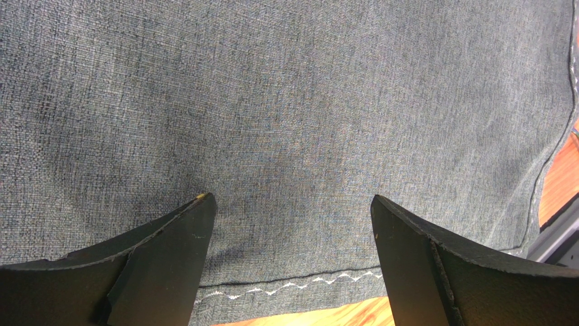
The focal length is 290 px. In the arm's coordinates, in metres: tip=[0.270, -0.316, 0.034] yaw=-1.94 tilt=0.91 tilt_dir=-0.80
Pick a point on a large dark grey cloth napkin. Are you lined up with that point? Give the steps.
Large dark grey cloth napkin: at (294, 105)
Where the gripper would land if lowered straight down: (272, 195)
Gap right in the picture ≈ 0.013 m
Gap up in the picture ≈ 0.052 m
Picture right, in the arm's axes = (cos(yaw), sin(yaw)) = (cos(-1.94), sin(-1.94)) = (-0.361, -0.933)
Picture up, in the arm's axes = (-sin(yaw), cos(yaw)) = (0.933, -0.361)
Move = gap right * picture right + gap up * picture up = 0.013 * (-0.361, -0.933) + 0.052 * (0.933, -0.361) = (0.044, -0.031) m
New position = tip + move = (0.270, -0.316) + (0.044, -0.031) = (0.314, -0.347) m
Distance to move = sqrt(0.044^2 + (-0.031)^2) = 0.054 m
Lined up (within 0.02 m)? 0.054 >= 0.02, so no
